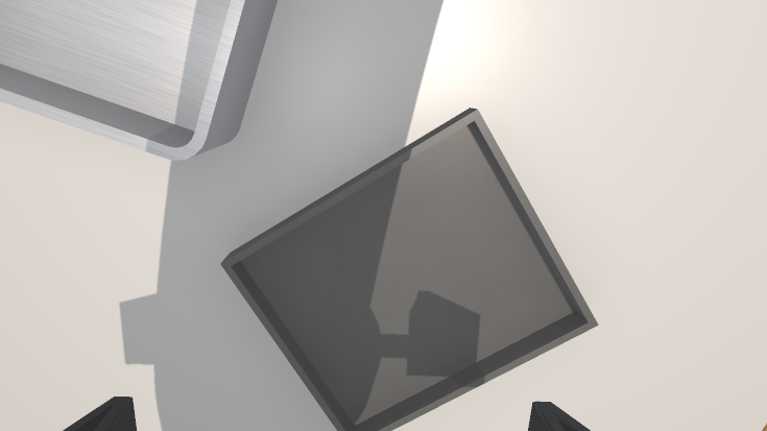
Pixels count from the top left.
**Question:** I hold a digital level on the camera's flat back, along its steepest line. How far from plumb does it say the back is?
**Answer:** roughly 75 deg

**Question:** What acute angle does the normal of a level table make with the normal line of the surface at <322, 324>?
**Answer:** roughly 0 deg

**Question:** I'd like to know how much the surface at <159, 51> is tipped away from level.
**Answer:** roughly 0 deg

